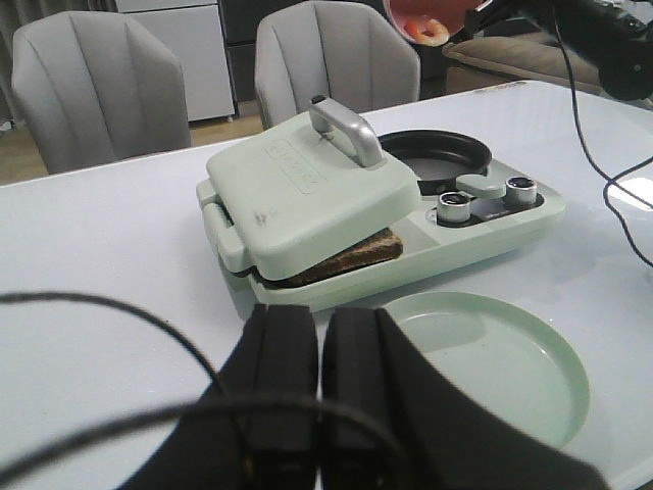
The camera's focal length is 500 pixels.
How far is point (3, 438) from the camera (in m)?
0.391
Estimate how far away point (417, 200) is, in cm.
45.2
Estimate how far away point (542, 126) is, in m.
0.898
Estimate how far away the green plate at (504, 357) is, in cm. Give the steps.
Physical size ≈ 16.5 cm
Edges: (420, 294), (584, 417)
Size in pixels = √((584 - 420)² + (417 - 294)²) = 205 px
Depth = focal length × physical size / size in pixels = 500 × 16.5 / 205 = 40.2 cm
